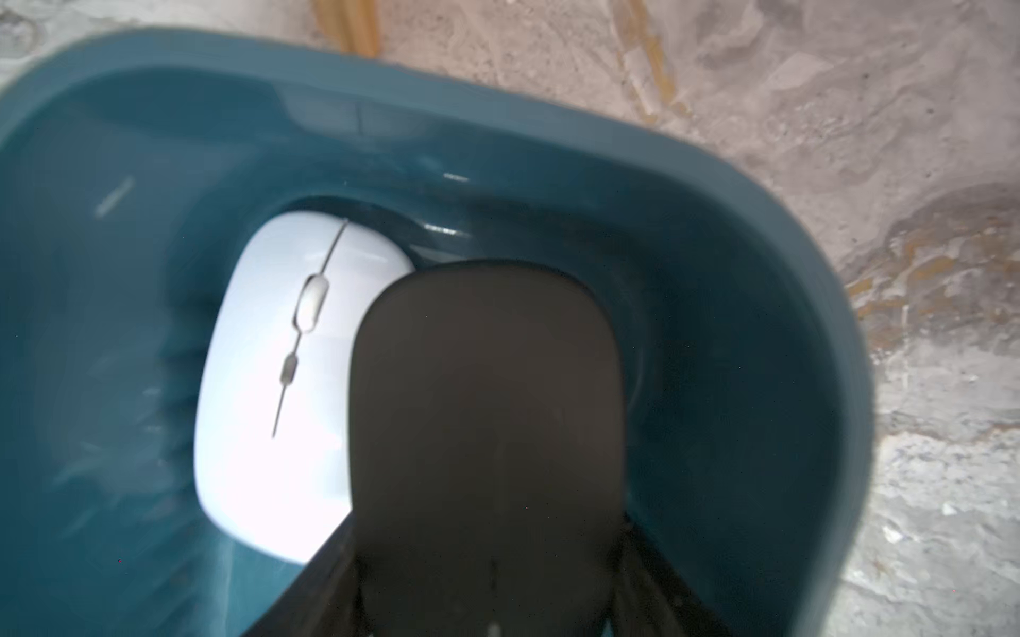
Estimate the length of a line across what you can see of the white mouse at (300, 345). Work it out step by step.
True size: about 9.4 cm
Endpoints: (249, 545), (334, 217)
Size in the image = sqrt((334 - 249)^2 + (545 - 217)^2) = 339 px
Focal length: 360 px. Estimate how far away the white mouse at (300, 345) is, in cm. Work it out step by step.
Depth = focal length * true size / size in the image = 360 * 9.4 / 339 = 10.0 cm
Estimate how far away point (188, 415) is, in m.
0.111
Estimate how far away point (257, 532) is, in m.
0.105
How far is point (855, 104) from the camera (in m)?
0.108
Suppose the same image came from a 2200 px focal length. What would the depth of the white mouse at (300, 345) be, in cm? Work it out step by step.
Depth = focal length * true size / size in the image = 2200 * 9.4 / 339 = 61.0 cm
